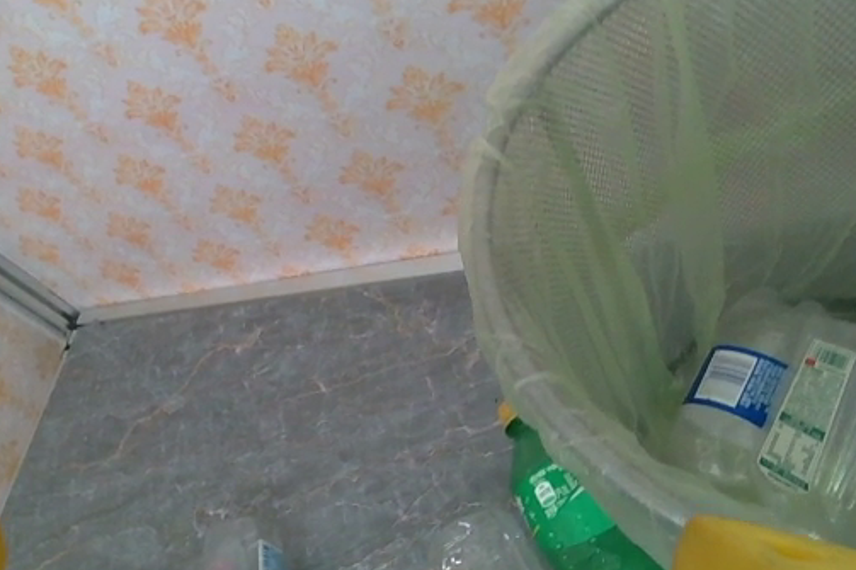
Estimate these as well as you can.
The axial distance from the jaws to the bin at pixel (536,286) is 172 millimetres.
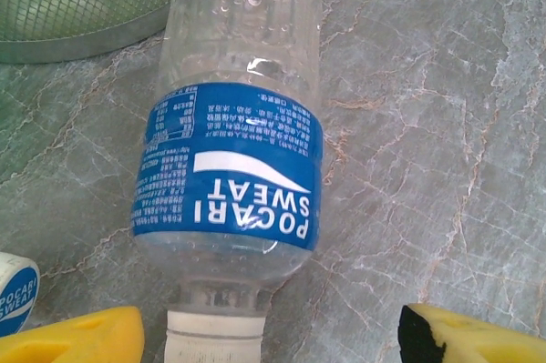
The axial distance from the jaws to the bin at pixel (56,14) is 92 millimetres.
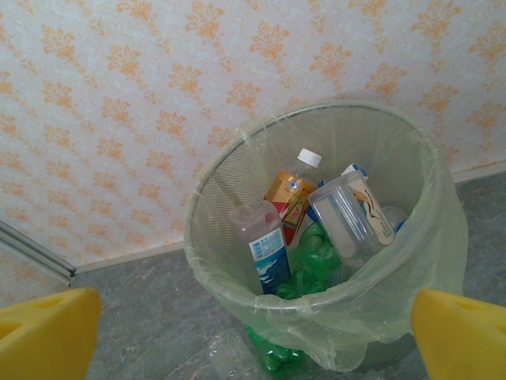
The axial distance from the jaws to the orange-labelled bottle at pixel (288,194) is 291 millimetres.
